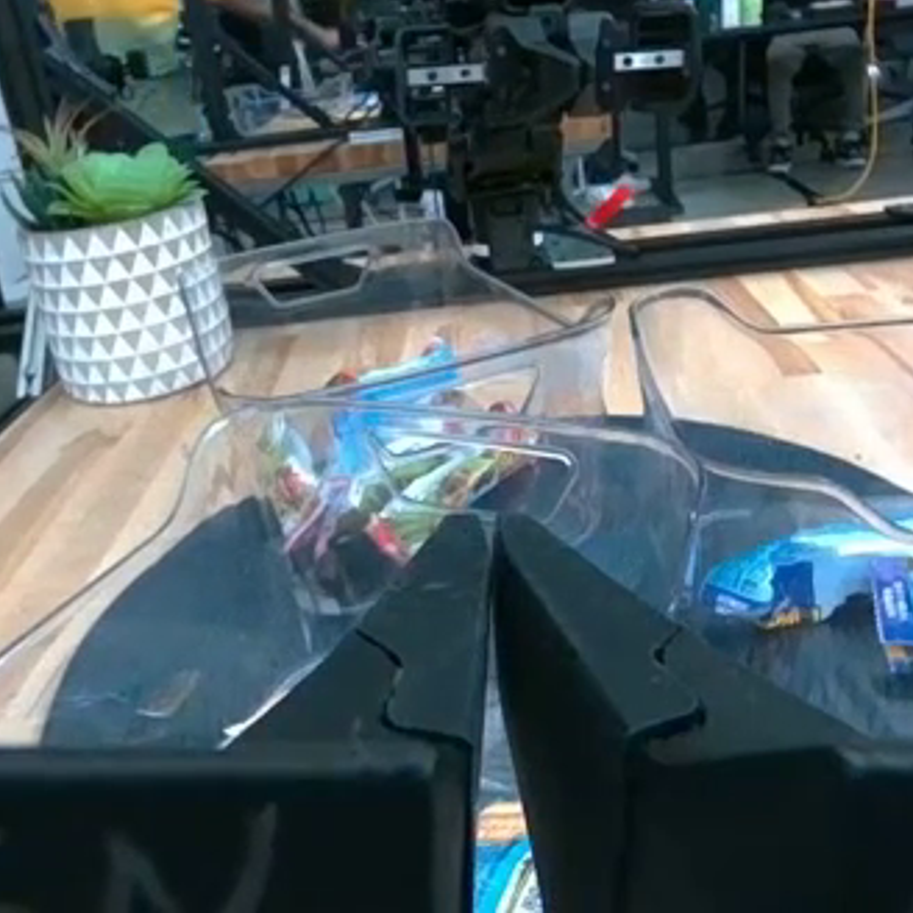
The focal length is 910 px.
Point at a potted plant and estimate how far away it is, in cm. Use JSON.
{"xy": [104, 204], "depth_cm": 59.8}
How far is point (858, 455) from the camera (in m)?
0.450
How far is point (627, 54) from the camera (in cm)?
55.4
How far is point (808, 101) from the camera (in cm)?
400.5
